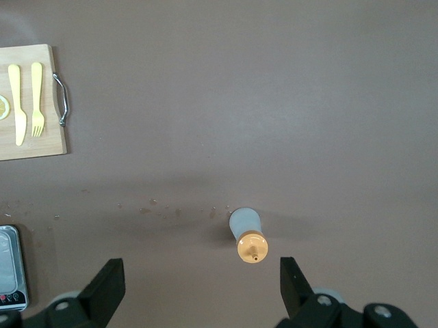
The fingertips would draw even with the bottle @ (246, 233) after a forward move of 29.6 centimeters.
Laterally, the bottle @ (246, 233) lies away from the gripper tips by 6.0 centimeters right.
